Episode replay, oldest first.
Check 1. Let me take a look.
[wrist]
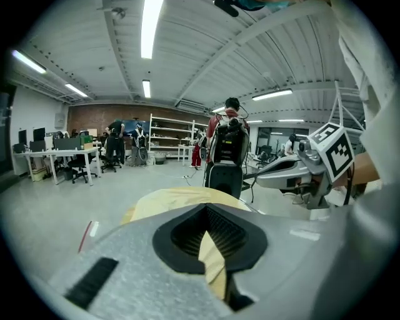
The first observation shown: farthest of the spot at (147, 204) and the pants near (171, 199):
The pants near (171, 199).
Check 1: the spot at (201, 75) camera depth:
7 ft.
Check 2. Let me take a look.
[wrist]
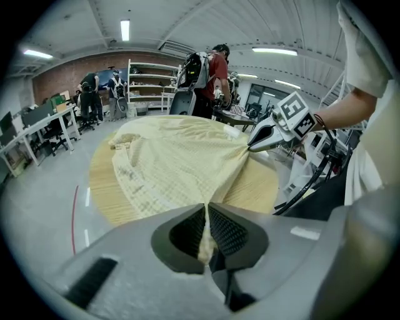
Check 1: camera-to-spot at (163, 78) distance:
8 ft.
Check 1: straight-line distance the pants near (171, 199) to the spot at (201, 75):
9 ft.
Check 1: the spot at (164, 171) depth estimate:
9 ft.
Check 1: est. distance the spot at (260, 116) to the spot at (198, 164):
14 ft.
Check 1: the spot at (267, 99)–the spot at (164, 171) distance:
15 ft.
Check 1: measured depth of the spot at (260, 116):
14 ft.
